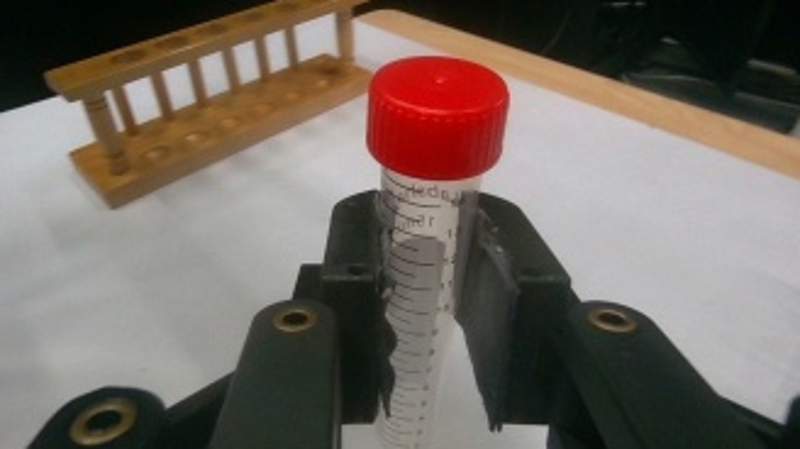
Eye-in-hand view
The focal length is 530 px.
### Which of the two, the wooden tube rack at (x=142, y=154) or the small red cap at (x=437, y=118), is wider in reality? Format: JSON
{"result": "wooden tube rack"}

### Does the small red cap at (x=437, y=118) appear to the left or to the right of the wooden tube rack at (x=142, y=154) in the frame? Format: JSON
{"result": "right"}

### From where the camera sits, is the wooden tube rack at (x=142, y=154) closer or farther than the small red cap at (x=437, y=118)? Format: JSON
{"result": "farther"}

